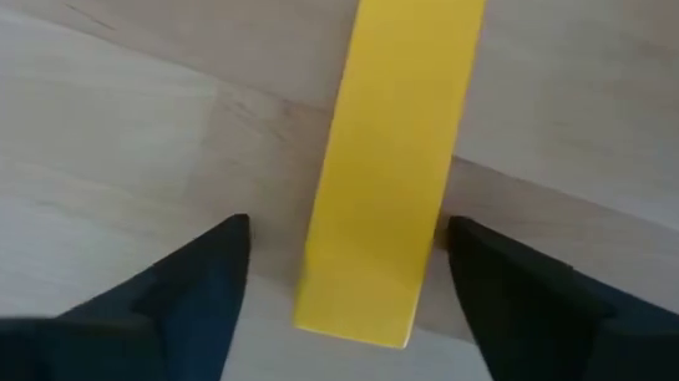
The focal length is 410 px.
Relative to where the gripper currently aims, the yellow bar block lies 0.7cm to the right and 2.7cm up.
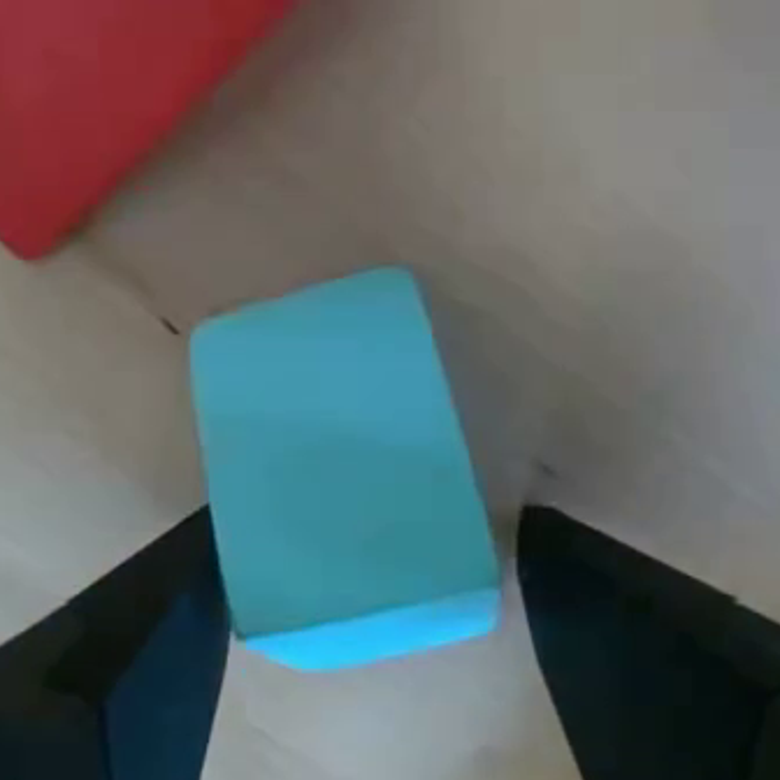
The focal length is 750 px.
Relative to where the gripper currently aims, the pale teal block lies 0.8cm to the left and 1.9cm up.
